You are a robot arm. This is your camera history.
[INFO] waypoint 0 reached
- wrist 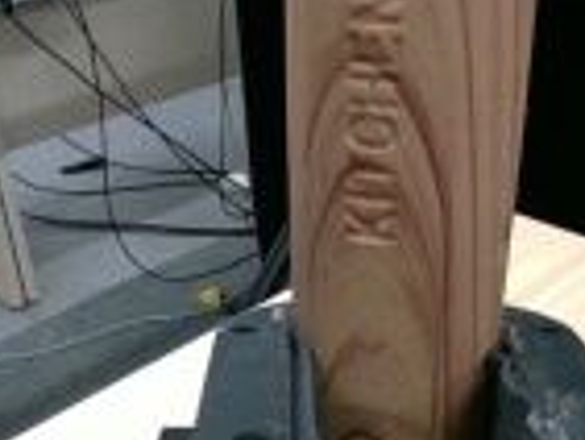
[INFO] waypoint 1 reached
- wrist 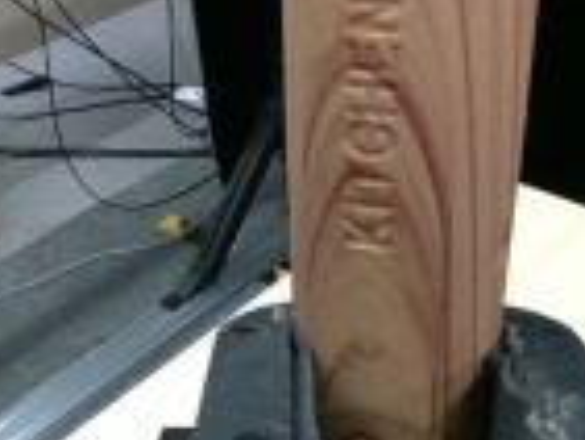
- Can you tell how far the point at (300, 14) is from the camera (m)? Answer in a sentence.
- From the lens, the point at (300, 14) is about 0.09 m away.
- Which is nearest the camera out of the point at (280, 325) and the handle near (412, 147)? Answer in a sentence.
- Between the point at (280, 325) and the handle near (412, 147), the one that comes first in depth is the handle near (412, 147).
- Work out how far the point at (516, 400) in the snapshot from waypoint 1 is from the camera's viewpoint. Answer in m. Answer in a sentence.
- From where the picture was taken, the point at (516, 400) in the snapshot from waypoint 1 is about 0.09 m away.
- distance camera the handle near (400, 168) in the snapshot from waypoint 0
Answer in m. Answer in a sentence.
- The handle near (400, 168) in the snapshot from waypoint 0 appears at a camera distance of 0.09 m.
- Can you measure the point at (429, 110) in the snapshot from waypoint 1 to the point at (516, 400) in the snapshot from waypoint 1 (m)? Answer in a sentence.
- distance from the point at (429, 110) in the snapshot from waypoint 1 to the point at (516, 400) in the snapshot from waypoint 1 is roughly 0.03 m
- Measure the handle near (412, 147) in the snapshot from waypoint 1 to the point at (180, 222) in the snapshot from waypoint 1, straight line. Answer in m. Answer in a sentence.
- The handle near (412, 147) in the snapshot from waypoint 1 and the point at (180, 222) in the snapshot from waypoint 1 are 1.74 m apart.
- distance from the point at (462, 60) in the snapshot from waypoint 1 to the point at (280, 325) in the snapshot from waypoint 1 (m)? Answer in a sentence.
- Measured in 3D, the distance from the point at (462, 60) in the snapshot from waypoint 1 to the point at (280, 325) in the snapshot from waypoint 1 is 0.04 m.
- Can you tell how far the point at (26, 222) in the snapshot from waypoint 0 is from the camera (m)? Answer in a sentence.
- The camera is separated from the point at (26, 222) in the snapshot from waypoint 0 by 2.15 m.
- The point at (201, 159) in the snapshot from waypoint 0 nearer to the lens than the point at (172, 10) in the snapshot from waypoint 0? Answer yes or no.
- No.
